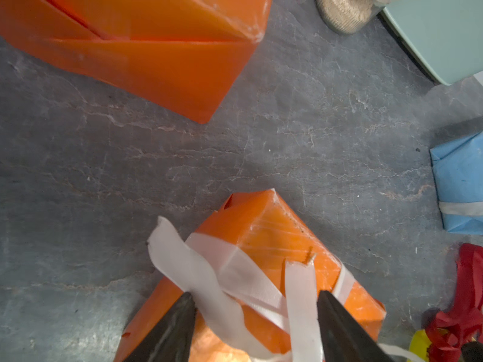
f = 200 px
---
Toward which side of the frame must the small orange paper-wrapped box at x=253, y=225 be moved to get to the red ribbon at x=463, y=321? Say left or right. right
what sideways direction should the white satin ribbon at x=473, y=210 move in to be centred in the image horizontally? left
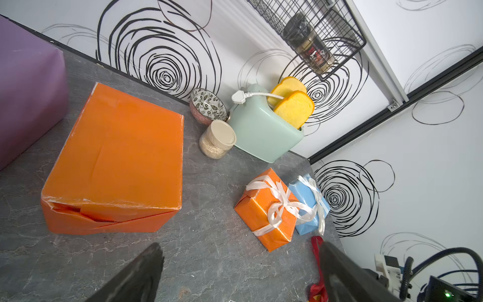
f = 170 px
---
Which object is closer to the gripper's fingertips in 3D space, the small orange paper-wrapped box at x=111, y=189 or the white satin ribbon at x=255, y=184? the small orange paper-wrapped box
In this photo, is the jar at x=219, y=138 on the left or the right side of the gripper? left
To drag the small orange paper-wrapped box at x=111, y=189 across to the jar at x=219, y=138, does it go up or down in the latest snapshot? up
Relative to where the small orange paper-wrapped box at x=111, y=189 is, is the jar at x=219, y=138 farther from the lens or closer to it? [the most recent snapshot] farther
